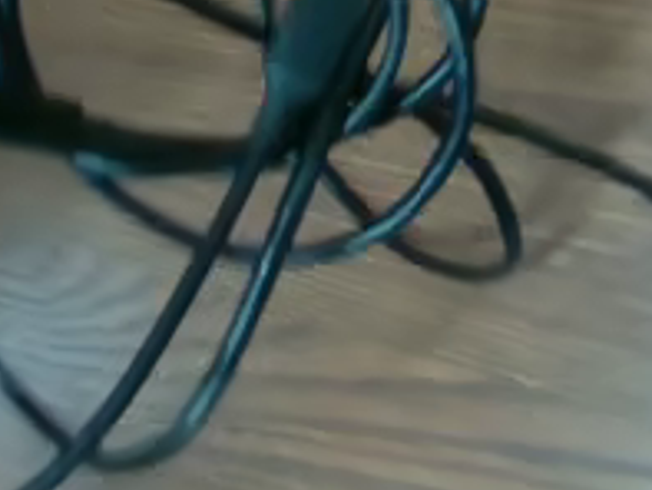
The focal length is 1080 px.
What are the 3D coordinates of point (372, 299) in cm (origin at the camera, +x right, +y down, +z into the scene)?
(1.5, 1.8, 36.2)

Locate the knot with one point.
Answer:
[246,74]

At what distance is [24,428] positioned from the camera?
0.518 m

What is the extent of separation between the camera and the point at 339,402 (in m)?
0.383

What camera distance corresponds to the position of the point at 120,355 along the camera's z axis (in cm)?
45.6

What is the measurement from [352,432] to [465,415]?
49 millimetres

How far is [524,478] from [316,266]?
3.87 inches

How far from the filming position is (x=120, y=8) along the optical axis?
1.342 feet

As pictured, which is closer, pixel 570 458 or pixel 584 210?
pixel 584 210

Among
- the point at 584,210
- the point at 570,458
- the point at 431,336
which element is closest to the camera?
the point at 584,210

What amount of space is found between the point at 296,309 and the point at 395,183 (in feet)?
0.221

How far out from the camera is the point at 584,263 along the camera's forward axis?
31.0 cm

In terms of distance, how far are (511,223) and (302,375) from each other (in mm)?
108

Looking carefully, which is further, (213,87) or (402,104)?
(213,87)

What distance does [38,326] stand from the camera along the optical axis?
491 mm

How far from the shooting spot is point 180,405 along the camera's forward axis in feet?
1.438

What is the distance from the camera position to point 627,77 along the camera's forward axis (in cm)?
28.9

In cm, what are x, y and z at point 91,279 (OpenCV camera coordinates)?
(-10.0, 1.4, 45.8)
